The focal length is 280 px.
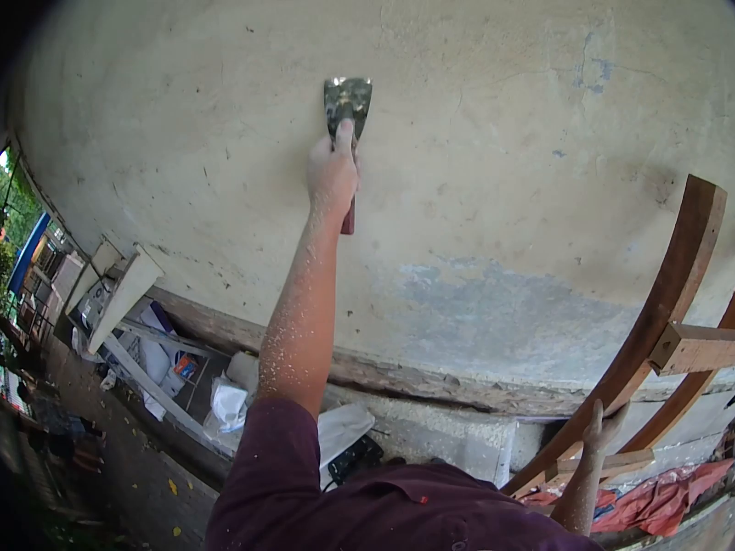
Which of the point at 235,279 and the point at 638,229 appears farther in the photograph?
the point at 235,279

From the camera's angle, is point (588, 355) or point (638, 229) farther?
point (588, 355)

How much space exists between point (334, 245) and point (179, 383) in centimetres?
275.8

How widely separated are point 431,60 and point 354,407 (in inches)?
54.51

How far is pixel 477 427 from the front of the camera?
3.928 feet

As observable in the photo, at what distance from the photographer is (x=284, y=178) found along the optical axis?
0.45 meters

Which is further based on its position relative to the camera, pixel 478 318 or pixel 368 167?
pixel 478 318

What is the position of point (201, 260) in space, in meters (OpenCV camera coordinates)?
(-0.578, -0.051, 0.855)

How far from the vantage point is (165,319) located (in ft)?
6.48

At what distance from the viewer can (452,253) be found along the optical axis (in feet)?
1.59

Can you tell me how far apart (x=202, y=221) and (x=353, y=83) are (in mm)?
558

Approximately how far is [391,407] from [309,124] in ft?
4.46

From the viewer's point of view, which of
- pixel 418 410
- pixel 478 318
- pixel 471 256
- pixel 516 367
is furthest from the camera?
pixel 418 410

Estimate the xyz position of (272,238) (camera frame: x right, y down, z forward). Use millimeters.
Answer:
(-217, -83, 611)

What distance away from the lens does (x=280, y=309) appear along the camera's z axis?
0.986ft

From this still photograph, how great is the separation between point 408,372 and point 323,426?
0.57m

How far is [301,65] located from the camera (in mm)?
272

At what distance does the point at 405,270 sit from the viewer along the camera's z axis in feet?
1.87

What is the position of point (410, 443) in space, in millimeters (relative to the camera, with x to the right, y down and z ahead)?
(198, 849, 1235)

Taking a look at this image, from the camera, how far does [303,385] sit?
29.6 cm

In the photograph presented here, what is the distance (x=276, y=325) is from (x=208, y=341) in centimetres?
260.1

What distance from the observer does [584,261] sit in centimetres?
38.2

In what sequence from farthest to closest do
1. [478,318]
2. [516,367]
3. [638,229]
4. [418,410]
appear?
[418,410] > [516,367] > [478,318] > [638,229]
